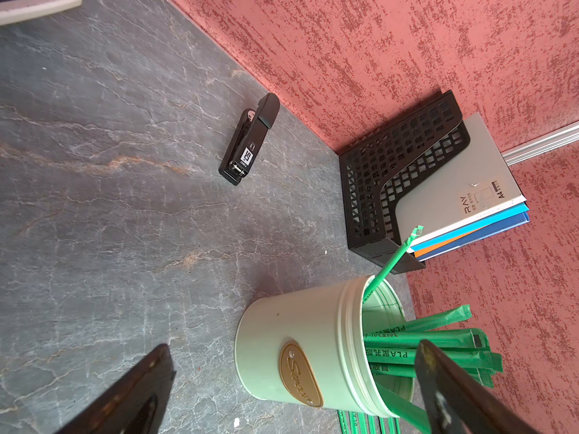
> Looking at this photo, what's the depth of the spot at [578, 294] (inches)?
approx. 22.5 inches
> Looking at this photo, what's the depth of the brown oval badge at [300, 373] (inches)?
approx. 8.3 inches
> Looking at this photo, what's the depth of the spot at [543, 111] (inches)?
approx. 23.5 inches
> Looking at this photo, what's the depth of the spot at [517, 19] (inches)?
approx. 16.3 inches
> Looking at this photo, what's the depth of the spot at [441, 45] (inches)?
approx. 17.7 inches
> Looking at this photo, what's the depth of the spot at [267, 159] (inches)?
approx. 16.6 inches
